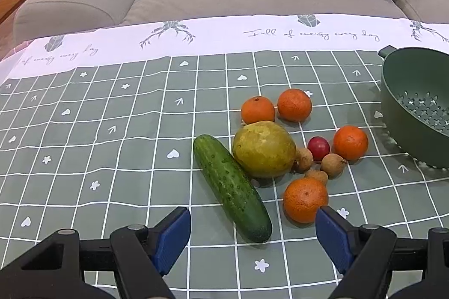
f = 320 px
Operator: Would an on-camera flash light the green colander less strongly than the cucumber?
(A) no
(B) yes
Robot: B
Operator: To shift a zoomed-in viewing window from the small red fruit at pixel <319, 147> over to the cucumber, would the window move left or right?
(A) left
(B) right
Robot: A
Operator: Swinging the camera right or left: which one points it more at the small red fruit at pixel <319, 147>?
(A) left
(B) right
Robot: B
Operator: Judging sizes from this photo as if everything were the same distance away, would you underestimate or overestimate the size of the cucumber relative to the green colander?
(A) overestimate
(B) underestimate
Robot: A
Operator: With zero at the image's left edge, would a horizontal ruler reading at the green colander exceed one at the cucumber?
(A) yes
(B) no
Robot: A
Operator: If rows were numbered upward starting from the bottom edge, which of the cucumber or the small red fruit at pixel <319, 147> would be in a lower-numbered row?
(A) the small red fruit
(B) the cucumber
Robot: B
